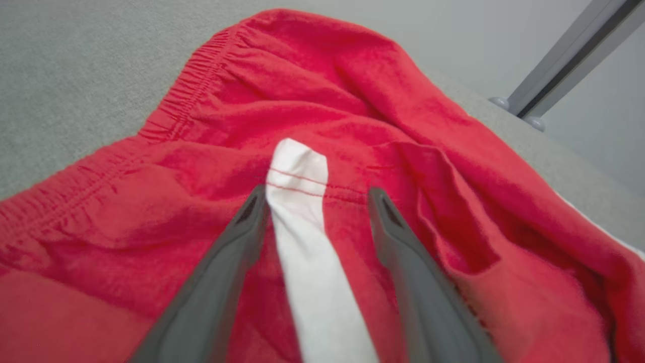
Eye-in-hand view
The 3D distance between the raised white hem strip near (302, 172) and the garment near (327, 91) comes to 6.1 cm.
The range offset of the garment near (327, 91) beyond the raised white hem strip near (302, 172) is 3.4 cm.
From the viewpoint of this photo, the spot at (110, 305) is 8.1 cm away.
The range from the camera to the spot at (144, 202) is 9.3 cm.
